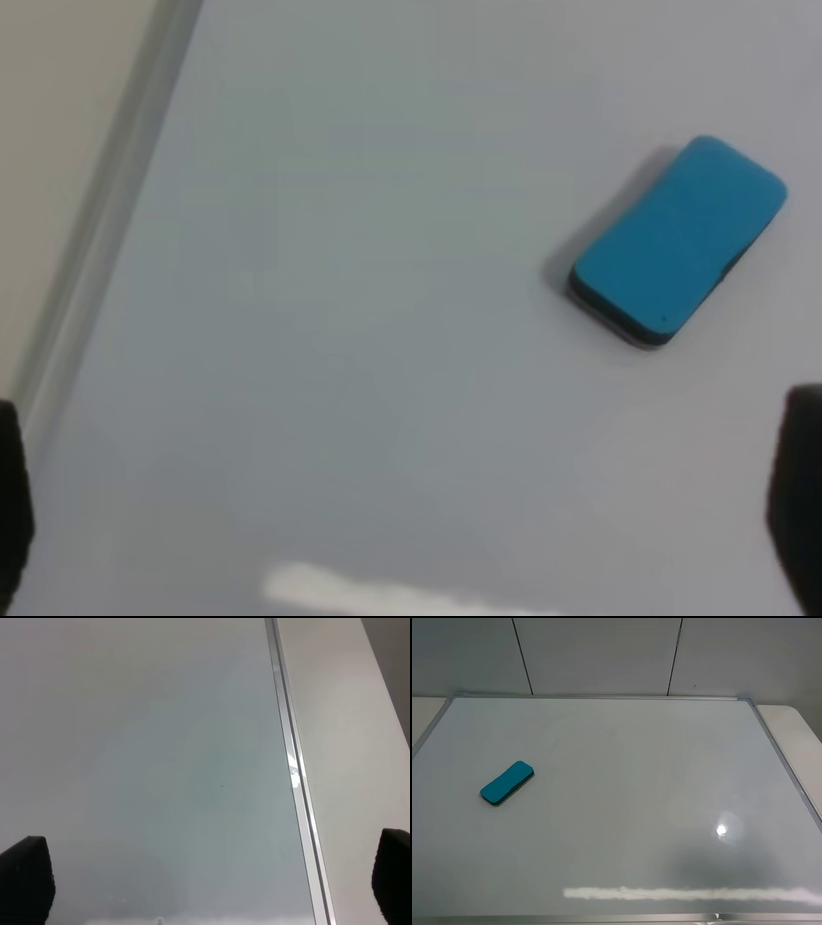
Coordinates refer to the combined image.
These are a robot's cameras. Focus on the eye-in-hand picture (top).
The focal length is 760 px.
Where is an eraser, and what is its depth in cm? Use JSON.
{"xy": [677, 238], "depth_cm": 36.2}
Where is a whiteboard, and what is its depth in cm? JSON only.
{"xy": [343, 213], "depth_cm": 40.3}
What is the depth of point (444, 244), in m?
0.394
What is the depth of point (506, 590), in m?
0.318
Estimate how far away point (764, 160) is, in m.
0.409
